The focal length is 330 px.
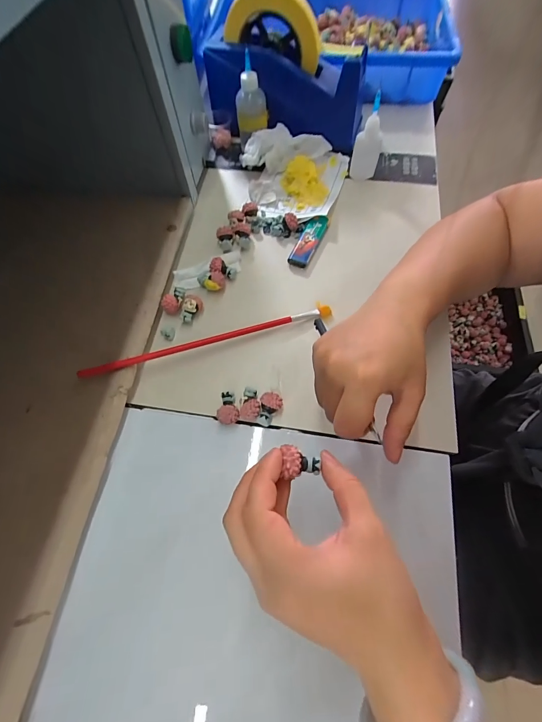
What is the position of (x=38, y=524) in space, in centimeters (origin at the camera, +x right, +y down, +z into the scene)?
(-18.5, 13.1, 26.0)

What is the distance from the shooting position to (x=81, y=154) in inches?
16.31

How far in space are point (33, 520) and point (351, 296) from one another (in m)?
0.354

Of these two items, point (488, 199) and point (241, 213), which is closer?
point (488, 199)

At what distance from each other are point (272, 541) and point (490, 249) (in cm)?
30.1

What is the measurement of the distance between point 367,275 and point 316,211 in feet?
0.326

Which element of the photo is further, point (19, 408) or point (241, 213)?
point (241, 213)

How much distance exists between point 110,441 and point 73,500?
5.2 cm

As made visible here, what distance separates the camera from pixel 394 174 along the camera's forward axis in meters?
0.435

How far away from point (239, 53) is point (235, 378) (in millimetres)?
410

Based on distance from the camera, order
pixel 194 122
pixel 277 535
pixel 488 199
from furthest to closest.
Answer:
pixel 194 122
pixel 488 199
pixel 277 535

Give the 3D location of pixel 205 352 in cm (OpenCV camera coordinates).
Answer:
(-6.6, -0.9, 32.8)

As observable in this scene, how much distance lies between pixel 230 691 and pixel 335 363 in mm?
233

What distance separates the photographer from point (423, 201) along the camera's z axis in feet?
1.350

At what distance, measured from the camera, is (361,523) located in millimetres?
167

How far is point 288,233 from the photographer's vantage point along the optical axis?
1.281ft

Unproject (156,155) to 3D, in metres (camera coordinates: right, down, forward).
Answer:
(-0.133, -0.238, 0.379)

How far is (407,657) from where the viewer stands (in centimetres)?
15.0

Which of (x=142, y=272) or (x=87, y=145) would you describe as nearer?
(x=142, y=272)

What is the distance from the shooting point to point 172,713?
214 mm

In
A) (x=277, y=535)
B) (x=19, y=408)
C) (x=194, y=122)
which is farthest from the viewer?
(x=194, y=122)

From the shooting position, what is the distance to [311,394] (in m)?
0.307

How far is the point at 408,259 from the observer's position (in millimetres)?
294
